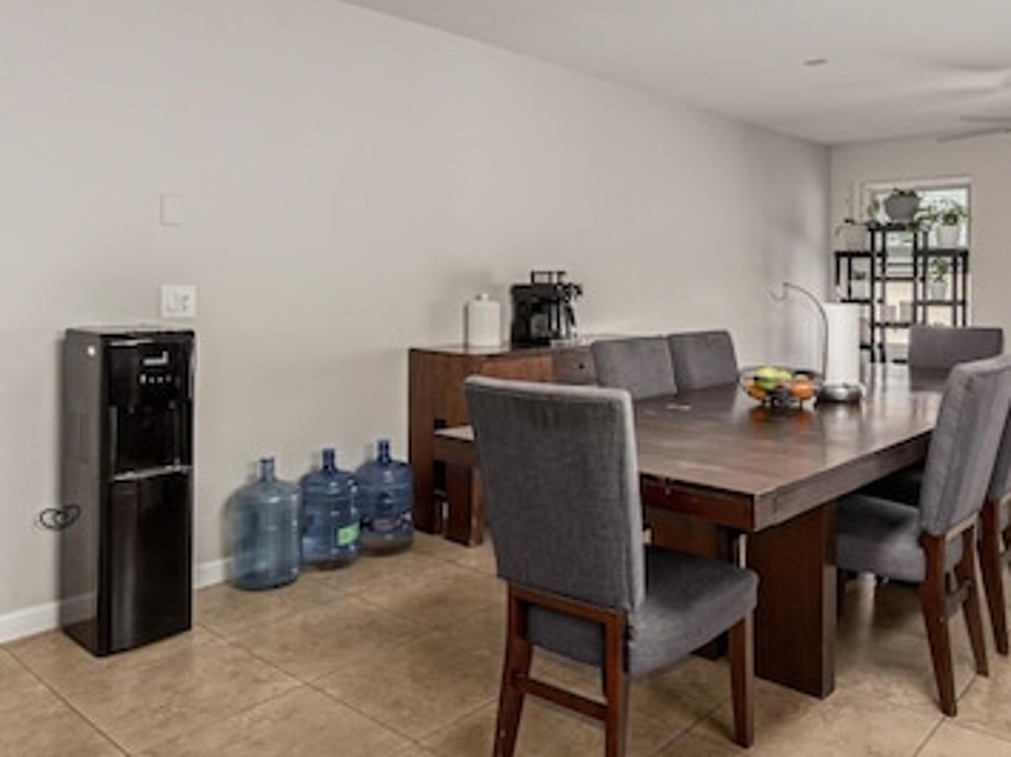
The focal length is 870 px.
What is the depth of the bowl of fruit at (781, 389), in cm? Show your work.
Edge pixels: (742, 385), (818, 392)
Actual size ~ 27.0 cm
Size in the image = sqrt((818 - 742)**2 + (392 - 385)**2) = 76 px
Distance from the camera = focal length * actual size / size in the image = 870 * 27.0 / 76 = 309.1 cm
